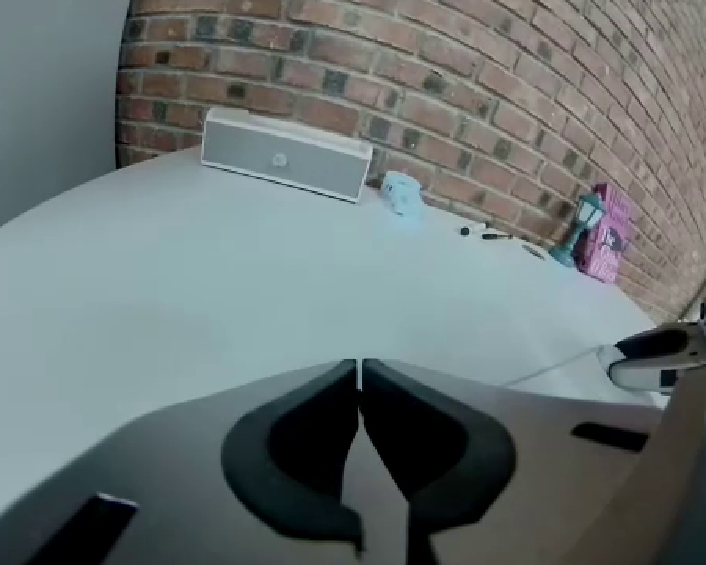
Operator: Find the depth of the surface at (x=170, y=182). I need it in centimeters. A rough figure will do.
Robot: 23 cm
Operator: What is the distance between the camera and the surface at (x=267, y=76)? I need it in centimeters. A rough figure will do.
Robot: 31 cm
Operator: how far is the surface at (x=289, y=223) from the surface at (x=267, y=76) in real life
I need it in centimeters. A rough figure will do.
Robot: 32 cm
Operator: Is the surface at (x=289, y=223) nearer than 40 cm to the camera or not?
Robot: yes
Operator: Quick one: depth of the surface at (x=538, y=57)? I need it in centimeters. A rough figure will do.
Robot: 26 cm
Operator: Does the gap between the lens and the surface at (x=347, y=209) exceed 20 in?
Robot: no
